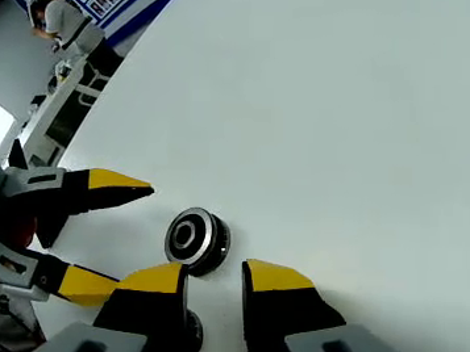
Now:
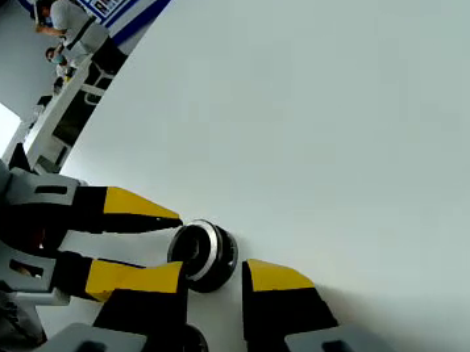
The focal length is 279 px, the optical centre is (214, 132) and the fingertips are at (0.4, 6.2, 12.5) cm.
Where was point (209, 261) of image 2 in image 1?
[203, 246]
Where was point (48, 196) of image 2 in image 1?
[40, 184]
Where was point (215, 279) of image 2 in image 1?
[208, 262]
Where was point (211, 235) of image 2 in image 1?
[206, 222]
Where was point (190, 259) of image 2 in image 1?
[185, 245]
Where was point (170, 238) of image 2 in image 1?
[164, 230]
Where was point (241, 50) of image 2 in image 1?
[235, 55]
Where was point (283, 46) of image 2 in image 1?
[275, 52]
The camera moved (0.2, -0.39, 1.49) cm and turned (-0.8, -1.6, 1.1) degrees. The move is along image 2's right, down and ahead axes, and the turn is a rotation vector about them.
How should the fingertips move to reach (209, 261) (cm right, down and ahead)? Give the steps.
Same point in image 1: (203, 246)
Lens distortion: too large to triangulate
Depth by eye ≈ 13.7 cm
Right of the camera ≈ -0.3 cm
Down from the camera ≈ 6.9 cm
Offset = (right, down, depth) − fingertips = (-0.3, 6.9, 13.7) − (0.4, 6.2, 12.5) = (-0.7, 0.7, 1.2) cm
Would closing now pinch that exact spot? maybe
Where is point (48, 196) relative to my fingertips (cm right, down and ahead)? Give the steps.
Same point in image 1: (40, 184)
Lens distortion: too large to triangulate
Depth by eye ≈ 15.1 cm
Right of the camera ≈ -10.6 cm
Down from the camera ≈ 4.1 cm
Offset = (right, down, depth) − fingertips = (-10.6, 4.1, 15.1) − (0.4, 6.2, 12.5) = (-11.0, -2.1, 2.6) cm
Would closing now pinch that exact spot? no
